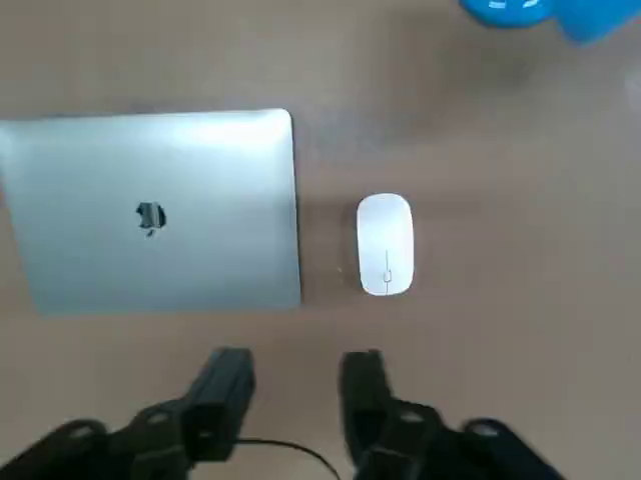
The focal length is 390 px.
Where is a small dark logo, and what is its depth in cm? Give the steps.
Location: (150, 210)
Opposite edges: (140, 203), (158, 228)
Size in the image = √((158 − 140)² + (228 − 203)²) = 31 px
True size ≈ 3.2 cm
Depth = focal length × true size / size in the image = 390 × 3.2 / 31 = 40.3 cm
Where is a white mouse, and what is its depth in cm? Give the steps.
Location: (384, 214)
Opposite edges: (382, 193), (388, 294)
Size in the image = √((388 − 382)² + (294 − 193)²) = 101 px
True size ≈ 11.0 cm
Depth = focal length × true size / size in the image = 390 × 11.0 / 101 = 42.5 cm
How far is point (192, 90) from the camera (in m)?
0.39
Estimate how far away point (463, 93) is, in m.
0.39
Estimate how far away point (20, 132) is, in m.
0.39
